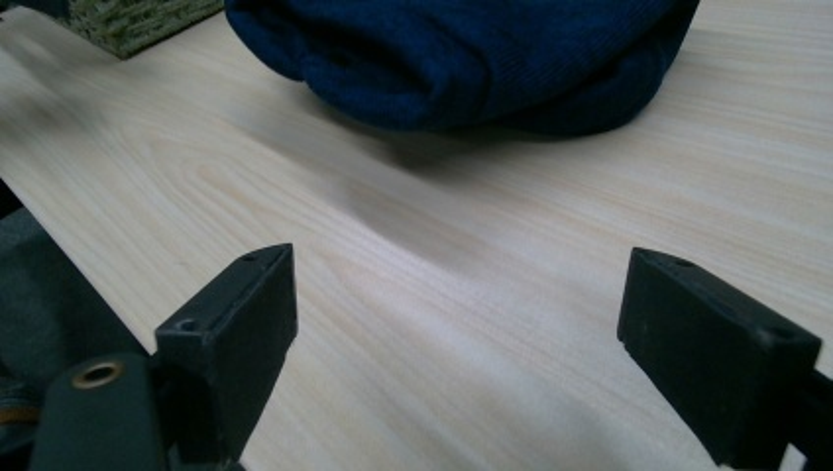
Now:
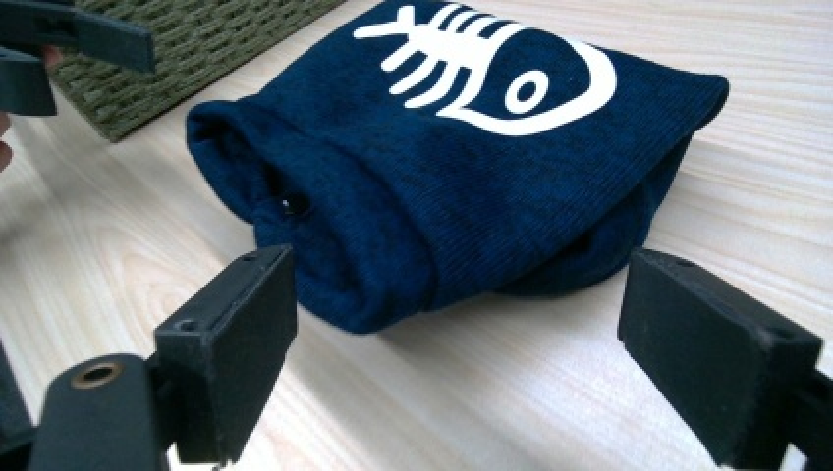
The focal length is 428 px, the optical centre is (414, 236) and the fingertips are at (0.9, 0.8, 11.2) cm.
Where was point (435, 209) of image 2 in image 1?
[484, 27]
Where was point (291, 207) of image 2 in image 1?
[335, 61]
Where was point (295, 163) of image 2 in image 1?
[344, 10]
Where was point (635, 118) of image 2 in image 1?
out of view
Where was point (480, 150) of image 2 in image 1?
[515, 3]
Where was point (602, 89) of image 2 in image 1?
out of view
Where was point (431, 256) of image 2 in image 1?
[484, 59]
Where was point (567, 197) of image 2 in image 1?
[598, 24]
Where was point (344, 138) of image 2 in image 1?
out of view
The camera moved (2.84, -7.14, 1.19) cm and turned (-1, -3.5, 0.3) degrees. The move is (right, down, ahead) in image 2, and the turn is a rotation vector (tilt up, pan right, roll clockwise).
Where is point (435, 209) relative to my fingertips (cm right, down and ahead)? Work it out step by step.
Match in image 1: (484, 27)
Lens distortion: small
With the camera's turn undone = (484, 27) rotated by (1, 3.5, -0.3) degrees = (511, 15)
Disparity in y = 15 - 209 = -194 px
Pixels from centre = 15 - 236 = -221 px
Depth = (focal length * move down - pixels from centre * move ahead) / disparity = (428 * (-7.14) - (-221) * 1.19) / (-194) = (-3055.92 - (-262.99)) / (-194) = -2792.93 / (-194) = 14.4 cm
Right of the camera = (x - centre x) * depth / focal length = (435 - 414) * 14.4 / 428 = 0.7 cm
Down from the camera = (y - centre y) * depth / focal length = (209 - 236) * 14.4 / 428 = -0.9 cm
From the fingertips = (right, down, depth) - fingertips = (0.7, -0.9, 14.4) - (0.9, 0.8, 11.2) = (-0.2, -1.7, 3.2) cm
Would closing now pinch that exact spot? no
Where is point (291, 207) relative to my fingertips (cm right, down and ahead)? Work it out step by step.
Match in image 1: (335, 61)
Lens distortion: small
With the camera's turn undone = (335, 61) rotated by (1, 3.5, -0.3) degrees = (360, 54)
Disparity in y = 54 - 207 = -153 px
Pixels from centre = 54 - 236 = -182 px
Depth = (focal length * move down - pixels from centre * move ahead) / disparity = (428 * (-7.14) - (-182) * 1.19) / (-153) = (-3055.92 - (-216.58)) / (-153) = -2839.34 / (-153) = 18.6 cm
Right of the camera = (x - centre x) * depth / focal length = (291 - 414) * 18.6 / 428 = -5.3 cm
Down from the camera = (y - centre y) * depth / focal length = (207 - 236) * 18.6 / 428 = -1.3 cm
From the fingertips = (right, down, depth) - fingertips = (-5.3, -1.3, 18.6) - (0.9, 0.8, 11.2) = (-6.2, -2.1, 7.4) cm
Would closing now pinch that exact spot? no
